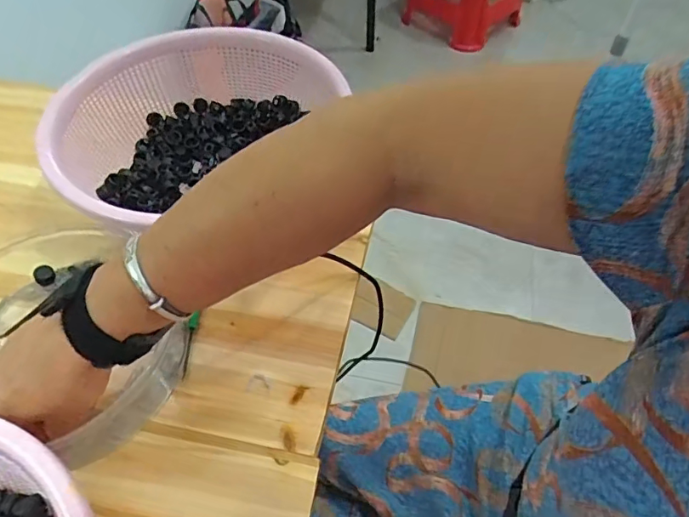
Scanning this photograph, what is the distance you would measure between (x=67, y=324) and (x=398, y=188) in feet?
0.670

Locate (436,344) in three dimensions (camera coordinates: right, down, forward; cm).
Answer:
(31.0, 29.0, 170.3)

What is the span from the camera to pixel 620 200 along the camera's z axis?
21.4cm

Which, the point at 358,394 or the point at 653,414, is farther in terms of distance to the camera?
the point at 358,394

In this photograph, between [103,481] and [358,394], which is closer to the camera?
[103,481]

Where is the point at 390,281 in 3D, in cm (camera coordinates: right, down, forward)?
(12.4, 6.4, 137.6)

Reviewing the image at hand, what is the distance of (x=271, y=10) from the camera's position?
198.9 cm

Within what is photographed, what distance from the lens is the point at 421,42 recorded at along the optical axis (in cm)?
231.0

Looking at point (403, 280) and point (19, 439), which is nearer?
point (19, 439)

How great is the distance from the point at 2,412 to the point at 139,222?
15.6 centimetres

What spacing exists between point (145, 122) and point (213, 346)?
0.950ft

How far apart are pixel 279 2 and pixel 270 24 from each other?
9.0cm

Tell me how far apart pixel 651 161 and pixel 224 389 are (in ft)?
1.116

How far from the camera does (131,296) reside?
28.7cm

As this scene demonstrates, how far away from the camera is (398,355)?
1.373m

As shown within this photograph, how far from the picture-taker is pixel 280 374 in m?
0.425

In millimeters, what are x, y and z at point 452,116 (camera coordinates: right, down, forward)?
(53, -69, 246)

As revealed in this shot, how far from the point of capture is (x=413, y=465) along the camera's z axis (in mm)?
590

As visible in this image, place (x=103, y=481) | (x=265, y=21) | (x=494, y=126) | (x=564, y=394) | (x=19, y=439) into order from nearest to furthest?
(x=494, y=126), (x=19, y=439), (x=103, y=481), (x=564, y=394), (x=265, y=21)

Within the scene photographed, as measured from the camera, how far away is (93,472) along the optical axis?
374 mm

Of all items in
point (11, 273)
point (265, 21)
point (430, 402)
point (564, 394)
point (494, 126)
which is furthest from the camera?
point (265, 21)

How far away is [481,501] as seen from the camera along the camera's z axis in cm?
52.7

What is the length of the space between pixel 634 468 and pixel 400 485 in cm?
37.8
